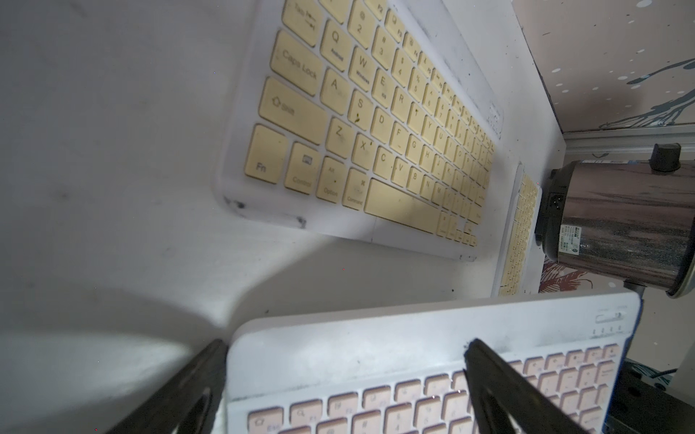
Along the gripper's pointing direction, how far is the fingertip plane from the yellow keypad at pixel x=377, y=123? 7.3 centimeters along the approach axis.
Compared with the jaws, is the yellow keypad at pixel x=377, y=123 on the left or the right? Pretty sure it's right.
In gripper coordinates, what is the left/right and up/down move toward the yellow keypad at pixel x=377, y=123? It's 1.6 centimeters to the right and 6.9 centimeters up in the gripper's frame.
